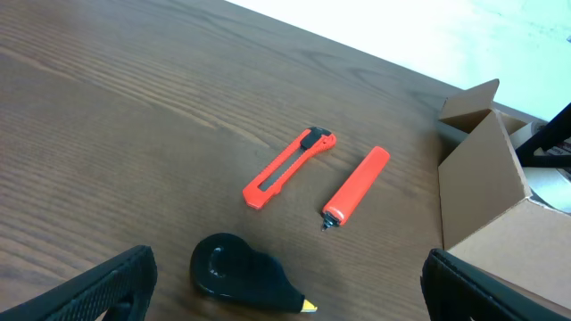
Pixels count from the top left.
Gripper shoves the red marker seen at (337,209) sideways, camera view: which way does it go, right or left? right
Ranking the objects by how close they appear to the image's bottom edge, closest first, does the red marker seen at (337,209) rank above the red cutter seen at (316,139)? yes
